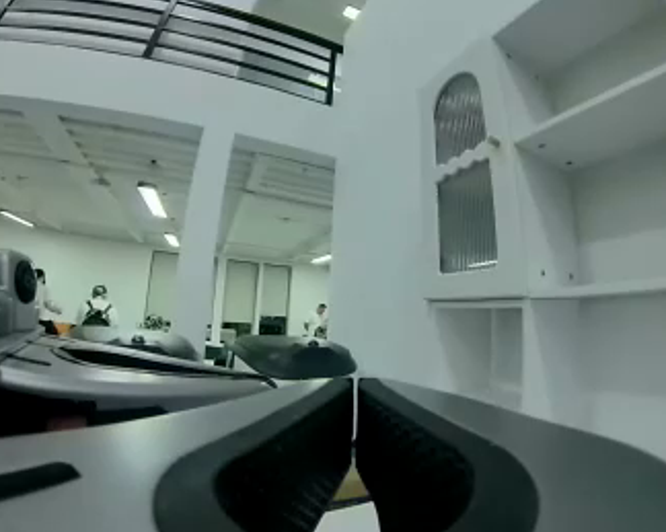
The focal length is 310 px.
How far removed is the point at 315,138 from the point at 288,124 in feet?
0.736

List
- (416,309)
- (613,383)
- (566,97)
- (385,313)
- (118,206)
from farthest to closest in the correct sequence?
(118,206)
(385,313)
(416,309)
(566,97)
(613,383)

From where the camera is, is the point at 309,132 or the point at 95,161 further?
the point at 95,161

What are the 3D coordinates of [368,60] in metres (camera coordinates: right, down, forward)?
(0.235, -1.448, 1.907)

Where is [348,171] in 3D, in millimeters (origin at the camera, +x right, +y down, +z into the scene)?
(98, -631, 2010)

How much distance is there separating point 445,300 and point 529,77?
24.71 inches

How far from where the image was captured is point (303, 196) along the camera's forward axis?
337.7 centimetres

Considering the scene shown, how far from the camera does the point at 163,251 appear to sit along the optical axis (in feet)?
15.196

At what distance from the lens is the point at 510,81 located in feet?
1.916

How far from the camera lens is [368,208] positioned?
168.5 centimetres

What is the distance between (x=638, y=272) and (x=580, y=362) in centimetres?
23.3

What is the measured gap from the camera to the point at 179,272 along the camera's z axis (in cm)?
178.3

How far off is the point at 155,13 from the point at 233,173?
1.589m

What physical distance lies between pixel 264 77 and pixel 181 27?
2.754 ft

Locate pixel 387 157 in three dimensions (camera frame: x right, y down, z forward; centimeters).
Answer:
(28.0, -56.7, 153.6)

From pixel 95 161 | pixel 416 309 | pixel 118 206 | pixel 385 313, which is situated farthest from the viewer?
pixel 118 206

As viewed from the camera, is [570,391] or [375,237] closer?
[570,391]

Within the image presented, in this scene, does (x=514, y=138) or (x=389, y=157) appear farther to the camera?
(x=389, y=157)

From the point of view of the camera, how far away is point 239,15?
2.221 meters

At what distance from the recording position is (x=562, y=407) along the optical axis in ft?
1.689

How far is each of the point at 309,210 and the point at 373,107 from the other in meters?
2.092

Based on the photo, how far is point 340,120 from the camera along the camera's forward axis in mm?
2296

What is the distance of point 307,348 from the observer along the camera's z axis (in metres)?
1.242
